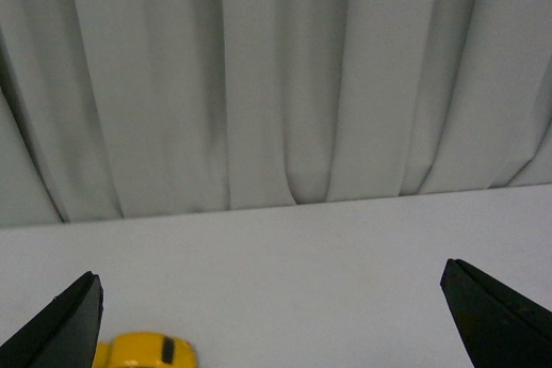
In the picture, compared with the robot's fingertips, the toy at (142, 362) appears lower.
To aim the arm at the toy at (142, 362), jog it 7.2 cm to the left and 23.0 cm down.
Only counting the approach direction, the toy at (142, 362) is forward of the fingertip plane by 14.7 cm.
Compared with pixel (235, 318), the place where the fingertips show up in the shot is higher.
